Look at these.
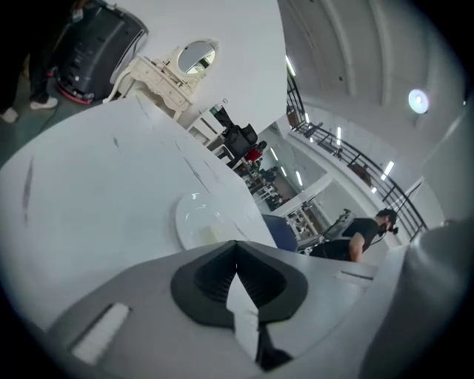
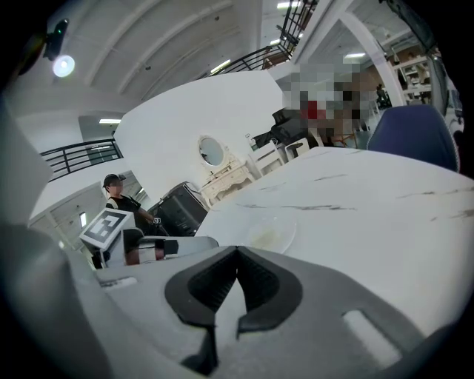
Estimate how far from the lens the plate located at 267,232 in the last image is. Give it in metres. About 0.23 m.
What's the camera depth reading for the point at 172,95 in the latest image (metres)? That's 1.65 m.
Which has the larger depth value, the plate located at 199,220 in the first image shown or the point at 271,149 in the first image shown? The point at 271,149 in the first image shown is deeper.
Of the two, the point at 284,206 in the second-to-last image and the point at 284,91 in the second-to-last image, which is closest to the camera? The point at 284,91 in the second-to-last image sits closer.
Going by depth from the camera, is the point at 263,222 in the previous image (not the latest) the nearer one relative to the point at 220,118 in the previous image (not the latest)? yes
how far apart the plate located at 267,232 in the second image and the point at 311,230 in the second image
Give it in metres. About 0.09 m.
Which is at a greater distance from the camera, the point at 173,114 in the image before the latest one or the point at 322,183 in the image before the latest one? The point at 322,183 in the image before the latest one is farther.
